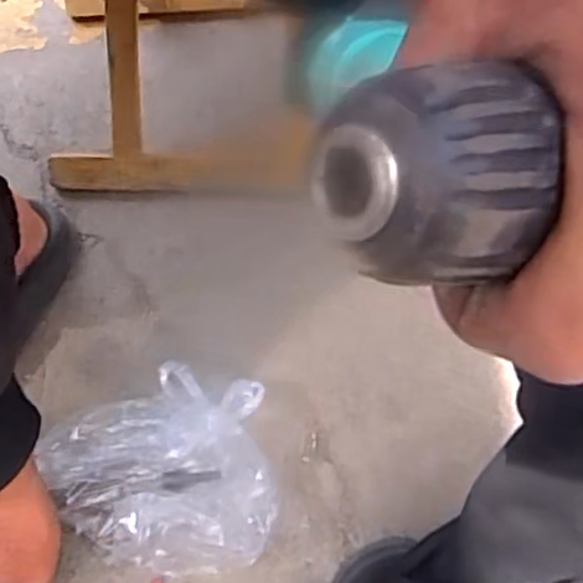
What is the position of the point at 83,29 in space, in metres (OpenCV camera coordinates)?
(-0.218, -0.274, 0.763)

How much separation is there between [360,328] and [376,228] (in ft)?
1.612

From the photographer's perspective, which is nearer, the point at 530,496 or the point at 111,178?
the point at 530,496

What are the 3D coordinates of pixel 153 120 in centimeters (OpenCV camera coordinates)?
(-12.8, -15.7, 67.7)

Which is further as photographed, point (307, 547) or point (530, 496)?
point (307, 547)

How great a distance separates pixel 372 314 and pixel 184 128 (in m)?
0.244

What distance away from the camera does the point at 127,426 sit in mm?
540

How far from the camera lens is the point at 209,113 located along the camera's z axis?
0.681 metres

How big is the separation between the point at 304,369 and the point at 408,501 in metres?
0.125

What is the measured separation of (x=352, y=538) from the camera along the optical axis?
1.752ft

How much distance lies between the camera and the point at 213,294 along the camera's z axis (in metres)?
0.635

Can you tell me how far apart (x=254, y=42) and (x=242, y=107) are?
5.9 centimetres

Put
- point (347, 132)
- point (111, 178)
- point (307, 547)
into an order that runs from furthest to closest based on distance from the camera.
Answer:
point (111, 178) → point (307, 547) → point (347, 132)

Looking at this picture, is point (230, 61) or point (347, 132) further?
point (230, 61)

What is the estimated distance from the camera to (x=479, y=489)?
0.401m

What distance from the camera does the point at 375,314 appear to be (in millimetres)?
612

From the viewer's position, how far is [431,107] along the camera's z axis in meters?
0.118

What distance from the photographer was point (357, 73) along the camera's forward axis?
28.7 centimetres

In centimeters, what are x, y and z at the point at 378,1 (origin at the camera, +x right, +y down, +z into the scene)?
(3.8, -13.0, 34.0)

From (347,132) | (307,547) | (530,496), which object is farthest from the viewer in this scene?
(307,547)

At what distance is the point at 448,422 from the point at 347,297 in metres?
0.125

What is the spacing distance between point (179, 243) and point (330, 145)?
544 millimetres

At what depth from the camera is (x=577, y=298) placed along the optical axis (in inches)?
4.96
